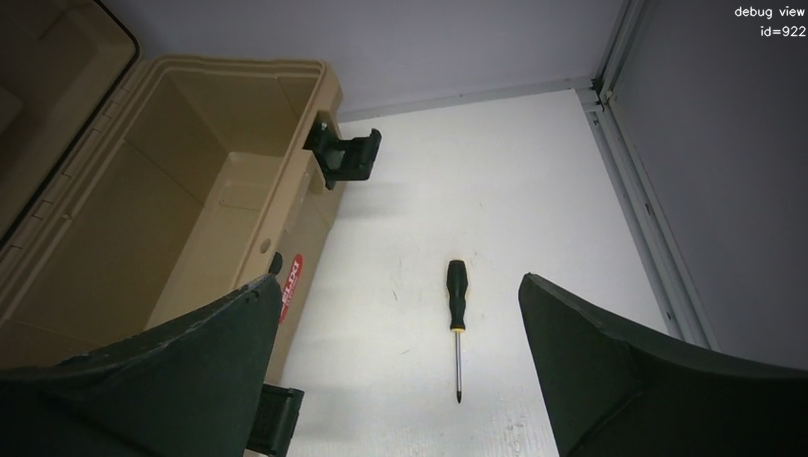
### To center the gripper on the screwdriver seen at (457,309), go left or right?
right

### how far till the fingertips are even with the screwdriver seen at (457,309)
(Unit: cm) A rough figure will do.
14

